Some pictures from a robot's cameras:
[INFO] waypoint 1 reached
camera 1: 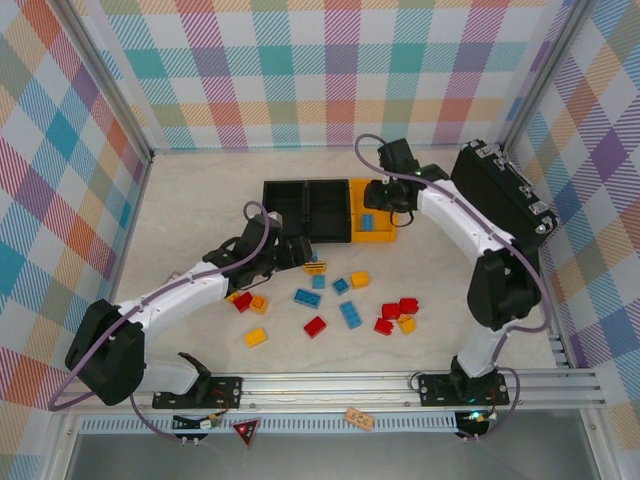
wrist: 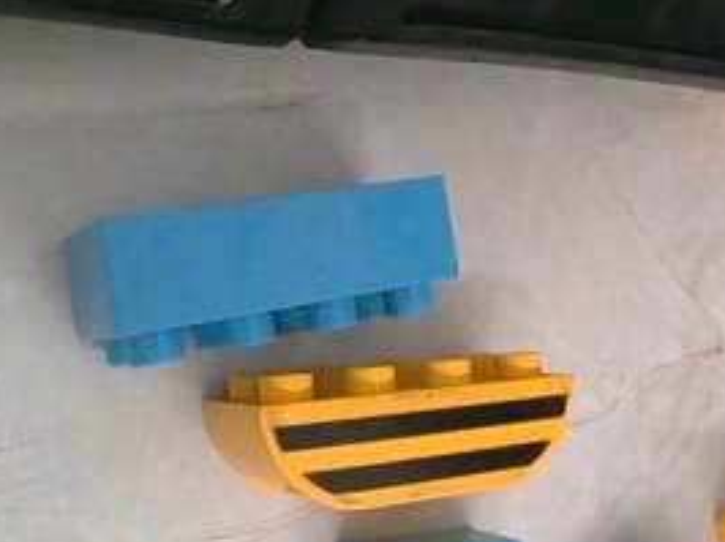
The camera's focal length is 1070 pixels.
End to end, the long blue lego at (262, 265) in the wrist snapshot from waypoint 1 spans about 68 millimetres.
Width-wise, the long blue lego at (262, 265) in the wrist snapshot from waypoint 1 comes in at 24 millimetres.
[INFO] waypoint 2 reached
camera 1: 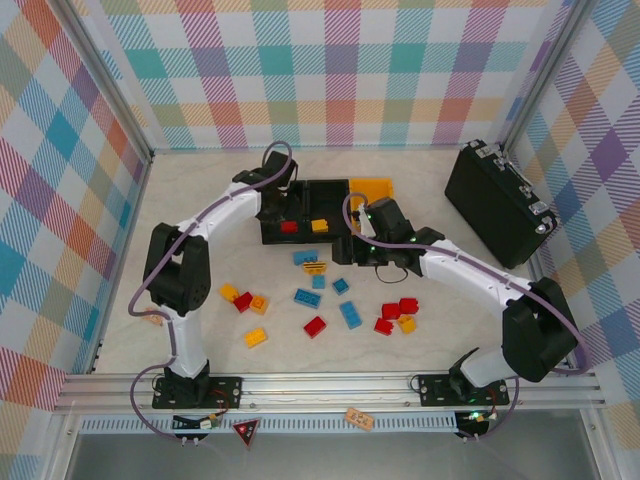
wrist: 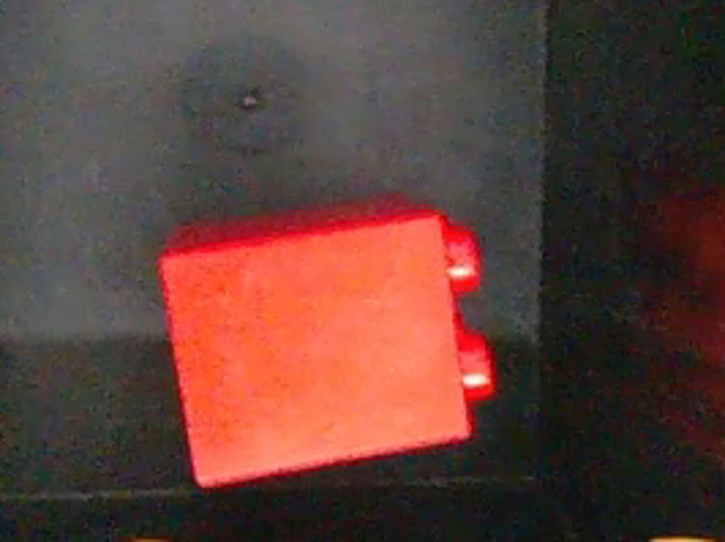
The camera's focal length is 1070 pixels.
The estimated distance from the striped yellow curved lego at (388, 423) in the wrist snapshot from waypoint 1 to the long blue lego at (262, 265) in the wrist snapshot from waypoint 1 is 35 millimetres.
